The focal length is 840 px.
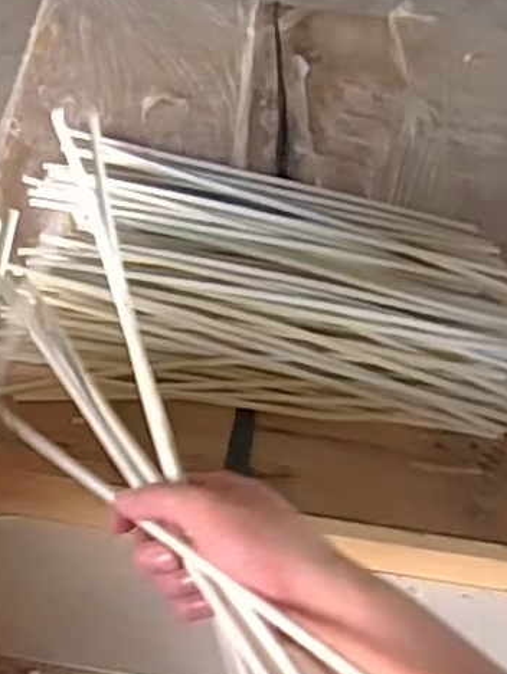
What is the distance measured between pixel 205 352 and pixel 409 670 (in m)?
0.421

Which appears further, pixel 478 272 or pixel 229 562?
pixel 478 272

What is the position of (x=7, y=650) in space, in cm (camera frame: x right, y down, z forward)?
(-16.4, 20.9, 52.8)

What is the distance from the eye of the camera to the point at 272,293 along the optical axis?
805 mm

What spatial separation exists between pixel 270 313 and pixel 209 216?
14.7cm

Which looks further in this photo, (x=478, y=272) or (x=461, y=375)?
(x=478, y=272)

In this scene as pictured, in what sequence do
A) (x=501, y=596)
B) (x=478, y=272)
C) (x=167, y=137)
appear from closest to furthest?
1. (x=501, y=596)
2. (x=478, y=272)
3. (x=167, y=137)

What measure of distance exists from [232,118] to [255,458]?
423mm

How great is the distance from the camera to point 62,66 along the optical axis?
39.94 inches

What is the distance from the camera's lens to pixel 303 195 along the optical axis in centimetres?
89.9

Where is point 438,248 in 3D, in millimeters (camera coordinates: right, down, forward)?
(183, -85, 890)

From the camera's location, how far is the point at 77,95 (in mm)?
988

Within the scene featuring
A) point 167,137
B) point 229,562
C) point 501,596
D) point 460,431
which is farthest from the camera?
point 167,137

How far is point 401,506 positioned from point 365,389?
107 millimetres

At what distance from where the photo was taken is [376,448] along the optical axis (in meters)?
0.755

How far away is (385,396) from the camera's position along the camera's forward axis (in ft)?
2.482

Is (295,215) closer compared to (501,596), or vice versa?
(501,596)

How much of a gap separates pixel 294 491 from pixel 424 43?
2.036 feet

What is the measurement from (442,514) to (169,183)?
1.396ft

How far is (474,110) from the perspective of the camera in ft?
3.412

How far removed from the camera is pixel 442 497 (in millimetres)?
746

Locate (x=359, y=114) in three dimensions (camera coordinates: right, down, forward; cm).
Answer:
(11.6, -24.6, 101.6)

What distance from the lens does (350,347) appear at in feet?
2.530
